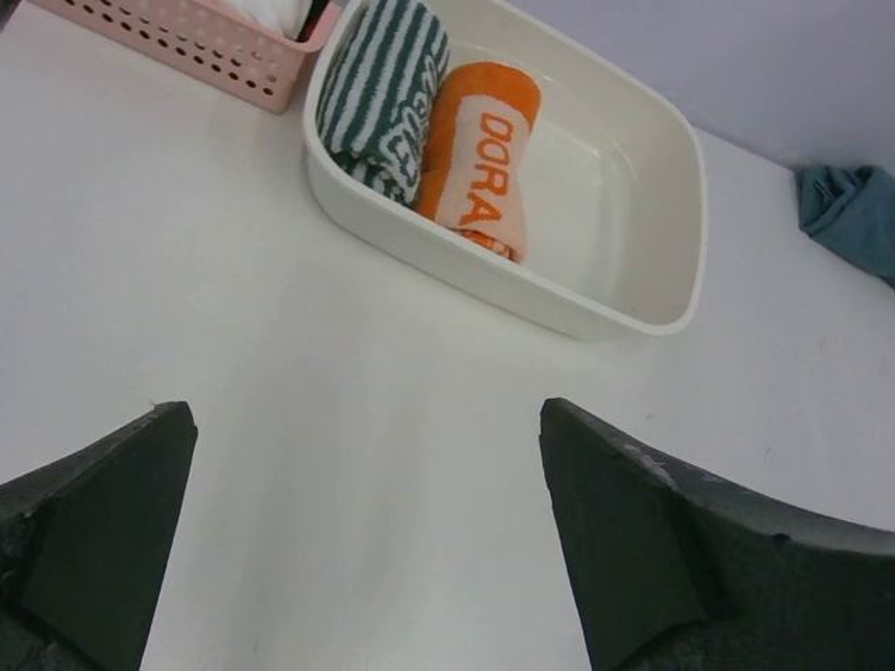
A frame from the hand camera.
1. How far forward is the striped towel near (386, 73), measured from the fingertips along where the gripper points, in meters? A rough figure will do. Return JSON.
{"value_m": 0.37}
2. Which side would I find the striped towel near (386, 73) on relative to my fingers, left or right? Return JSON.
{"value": "right"}
